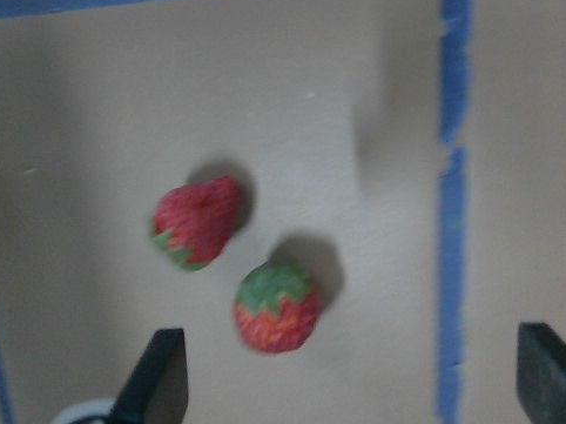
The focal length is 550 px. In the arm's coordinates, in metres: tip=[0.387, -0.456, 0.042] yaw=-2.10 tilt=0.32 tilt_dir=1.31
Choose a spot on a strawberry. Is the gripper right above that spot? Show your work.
Strawberry: at (277, 305)
Where the gripper would land: (379, 274)
Offset right in the picture ≈ -0.034 m
Offset up in the picture ≈ -0.009 m
Picture right, in the arm's axes = (cos(yaw), sin(yaw)) = (cos(-2.10), sin(-2.10)) = (-0.505, -0.863)
Picture up, in the arm's axes = (-sin(yaw), cos(yaw)) = (0.863, -0.505)
Move = offset right × picture right + offset up × picture up = -0.034 × (-0.505, -0.863) + (-0.009) × (0.863, -0.505) = (0.009, 0.034) m
New position = tip + move = (0.387, -0.456) + (0.009, 0.034) = (0.396, -0.422) m
Length of the move = √(0.009² + 0.034²) = 0.035 m
Lined up (within 0.02 m)? 0.035 ≥ 0.02, so no
